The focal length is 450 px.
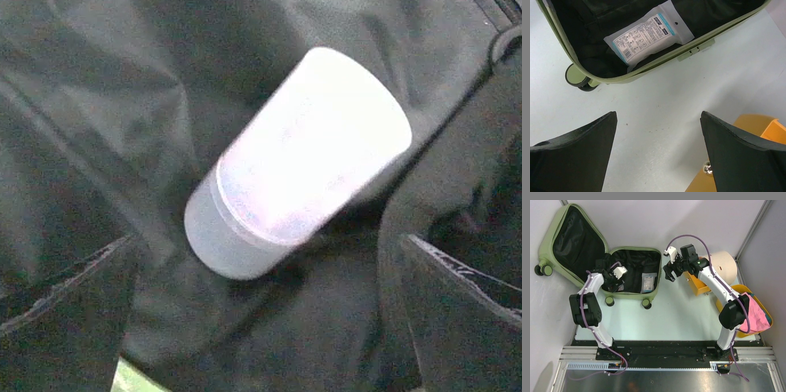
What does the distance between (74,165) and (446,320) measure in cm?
17.3

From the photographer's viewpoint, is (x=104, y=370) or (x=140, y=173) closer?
(x=104, y=370)

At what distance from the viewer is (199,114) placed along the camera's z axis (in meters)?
0.21

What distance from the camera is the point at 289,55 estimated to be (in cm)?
19.0

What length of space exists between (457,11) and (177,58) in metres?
0.12

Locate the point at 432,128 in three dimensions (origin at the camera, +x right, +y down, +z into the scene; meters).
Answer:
(0.072, -0.028, 0.185)

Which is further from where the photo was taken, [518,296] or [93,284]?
[93,284]

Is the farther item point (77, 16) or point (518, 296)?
point (77, 16)

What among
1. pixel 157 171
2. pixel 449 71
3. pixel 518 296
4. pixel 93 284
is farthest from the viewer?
pixel 157 171

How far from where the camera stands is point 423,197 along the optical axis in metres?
0.19

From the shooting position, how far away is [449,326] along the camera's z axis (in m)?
0.10

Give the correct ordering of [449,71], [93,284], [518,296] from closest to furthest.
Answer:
[518,296]
[93,284]
[449,71]

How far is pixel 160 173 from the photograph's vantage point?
0.22 m

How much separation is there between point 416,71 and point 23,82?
0.570ft

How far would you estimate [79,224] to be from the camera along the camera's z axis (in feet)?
0.69

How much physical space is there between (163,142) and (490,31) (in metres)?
0.15

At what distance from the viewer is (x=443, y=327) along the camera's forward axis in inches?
4.18

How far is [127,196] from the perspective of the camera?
0.21 metres

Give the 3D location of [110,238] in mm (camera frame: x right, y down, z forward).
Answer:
(-71, 20, 214)

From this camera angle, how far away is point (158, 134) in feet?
0.70

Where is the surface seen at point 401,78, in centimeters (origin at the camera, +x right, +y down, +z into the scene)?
(5.8, -4.9, 18.2)

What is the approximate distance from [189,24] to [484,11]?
0.12m

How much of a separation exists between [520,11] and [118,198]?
0.616 ft
